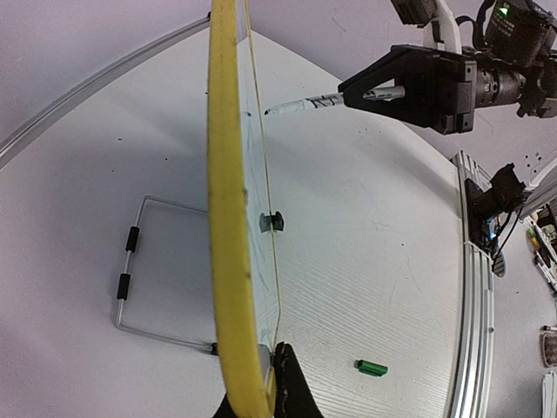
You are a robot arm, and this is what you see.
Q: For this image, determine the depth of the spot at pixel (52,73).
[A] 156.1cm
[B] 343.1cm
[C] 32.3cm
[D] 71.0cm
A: [C]
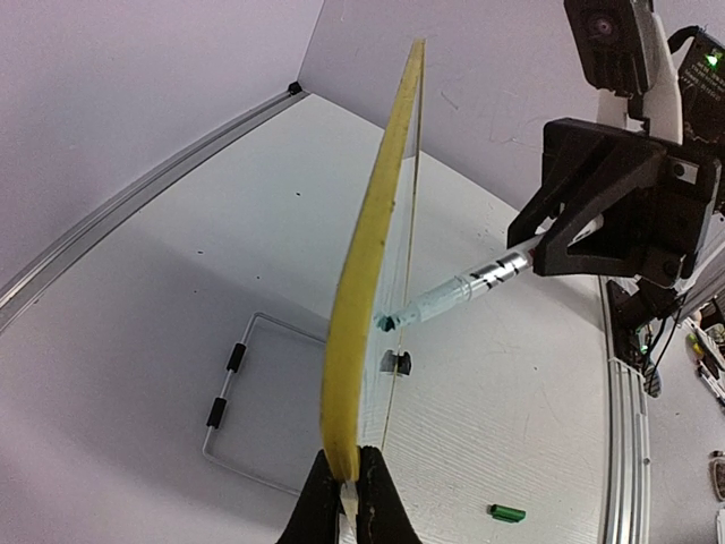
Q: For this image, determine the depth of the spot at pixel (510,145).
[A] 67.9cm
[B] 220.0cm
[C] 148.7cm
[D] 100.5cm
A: [A]
